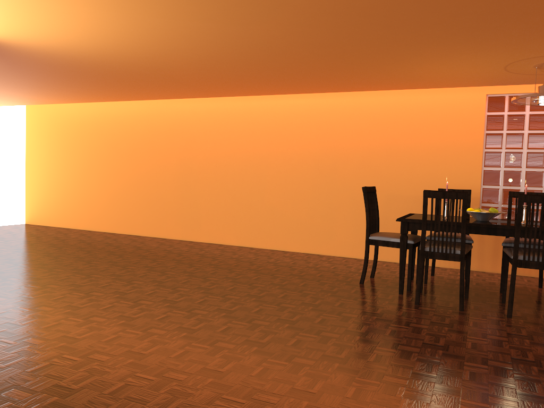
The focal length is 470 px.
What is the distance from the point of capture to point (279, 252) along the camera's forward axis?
17.5 ft

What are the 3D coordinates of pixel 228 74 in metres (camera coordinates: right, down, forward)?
(-0.37, -1.11, 4.02)

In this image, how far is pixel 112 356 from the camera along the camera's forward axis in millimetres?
2177

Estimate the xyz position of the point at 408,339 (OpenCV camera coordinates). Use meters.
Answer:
(0.74, 0.73, 2.55)

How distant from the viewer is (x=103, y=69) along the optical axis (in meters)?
4.03

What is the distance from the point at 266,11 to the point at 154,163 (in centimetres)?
402

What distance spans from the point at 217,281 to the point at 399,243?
1470mm

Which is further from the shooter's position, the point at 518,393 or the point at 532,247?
the point at 532,247

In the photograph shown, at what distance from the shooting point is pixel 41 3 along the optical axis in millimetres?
2469

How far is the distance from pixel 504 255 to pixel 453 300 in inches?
19.4

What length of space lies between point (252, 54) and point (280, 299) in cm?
174

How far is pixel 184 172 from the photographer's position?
235 inches

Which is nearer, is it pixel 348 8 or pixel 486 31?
pixel 348 8

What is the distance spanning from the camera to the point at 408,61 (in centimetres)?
338

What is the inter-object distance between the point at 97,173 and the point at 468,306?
515 cm

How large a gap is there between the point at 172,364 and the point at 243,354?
340mm

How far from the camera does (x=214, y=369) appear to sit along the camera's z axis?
2.07 metres

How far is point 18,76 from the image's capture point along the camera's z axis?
14.7 feet

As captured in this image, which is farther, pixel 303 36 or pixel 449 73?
pixel 449 73

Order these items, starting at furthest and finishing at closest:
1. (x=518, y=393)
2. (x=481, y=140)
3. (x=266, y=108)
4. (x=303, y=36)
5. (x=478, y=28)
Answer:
(x=266, y=108) > (x=481, y=140) > (x=303, y=36) > (x=478, y=28) > (x=518, y=393)

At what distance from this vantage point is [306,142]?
529 centimetres

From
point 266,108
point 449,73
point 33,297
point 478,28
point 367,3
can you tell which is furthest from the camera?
point 266,108

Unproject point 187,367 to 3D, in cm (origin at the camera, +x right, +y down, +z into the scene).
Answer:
(-37, 72, 208)
